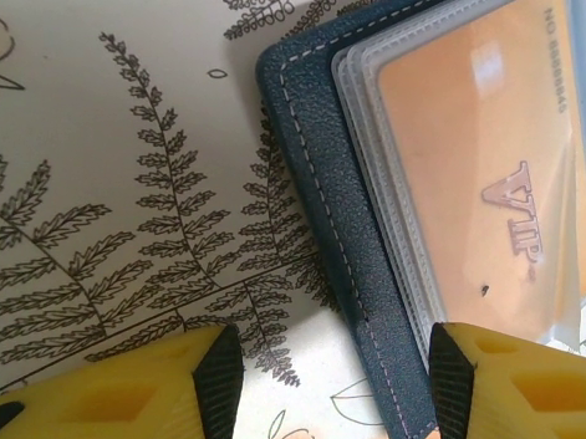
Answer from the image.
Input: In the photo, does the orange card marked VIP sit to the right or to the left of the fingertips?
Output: right
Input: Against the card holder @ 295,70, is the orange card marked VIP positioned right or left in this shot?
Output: right
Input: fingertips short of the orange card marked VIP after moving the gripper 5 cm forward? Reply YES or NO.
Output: NO
